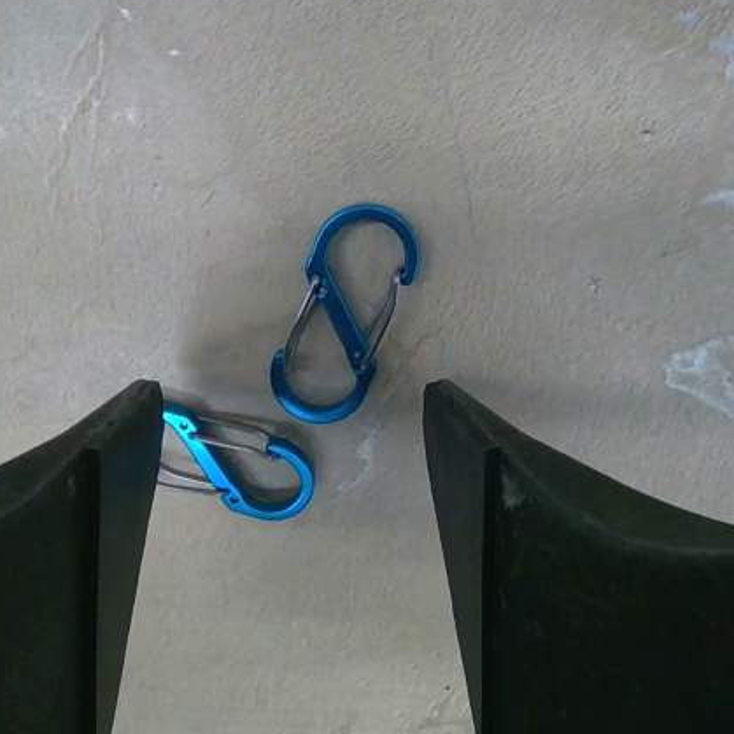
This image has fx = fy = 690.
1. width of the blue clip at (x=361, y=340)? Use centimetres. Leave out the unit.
1.9
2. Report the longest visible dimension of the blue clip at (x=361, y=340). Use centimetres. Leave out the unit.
5.1
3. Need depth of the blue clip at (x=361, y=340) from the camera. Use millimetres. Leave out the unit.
151
